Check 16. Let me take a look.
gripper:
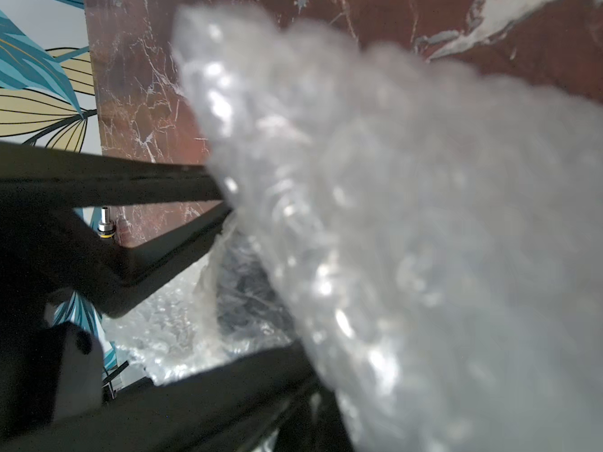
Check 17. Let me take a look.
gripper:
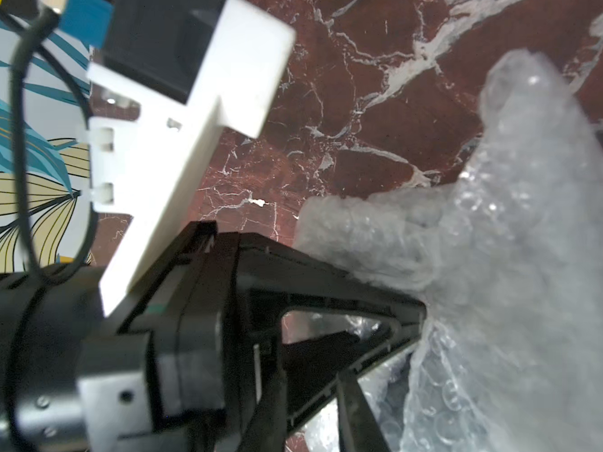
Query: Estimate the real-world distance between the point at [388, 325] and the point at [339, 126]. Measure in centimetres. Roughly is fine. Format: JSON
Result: {"answer_cm": 15}
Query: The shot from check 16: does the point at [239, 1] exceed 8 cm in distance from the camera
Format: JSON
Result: {"answer": true}
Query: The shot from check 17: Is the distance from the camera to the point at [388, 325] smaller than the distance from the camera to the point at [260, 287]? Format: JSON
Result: {"answer": false}
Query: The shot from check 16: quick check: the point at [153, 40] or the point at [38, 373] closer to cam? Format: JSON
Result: {"answer": "point at [38, 373]"}
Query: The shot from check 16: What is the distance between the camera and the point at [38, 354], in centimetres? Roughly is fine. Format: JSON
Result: {"answer_cm": 10}
